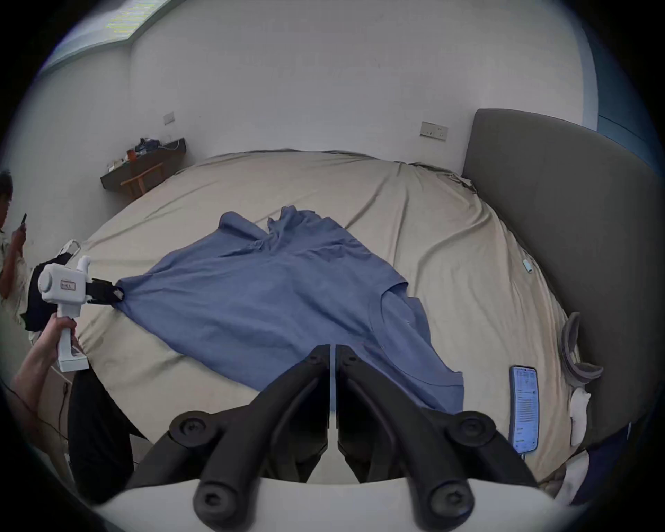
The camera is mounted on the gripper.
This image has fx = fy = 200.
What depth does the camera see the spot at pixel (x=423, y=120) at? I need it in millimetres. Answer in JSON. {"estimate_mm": 915}
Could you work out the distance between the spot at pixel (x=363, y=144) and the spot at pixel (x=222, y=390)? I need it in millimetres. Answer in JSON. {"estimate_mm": 1376}
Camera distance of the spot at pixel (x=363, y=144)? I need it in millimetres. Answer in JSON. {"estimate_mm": 1119}
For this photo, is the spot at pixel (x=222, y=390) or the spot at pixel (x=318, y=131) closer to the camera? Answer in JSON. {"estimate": "spot at pixel (x=222, y=390)"}
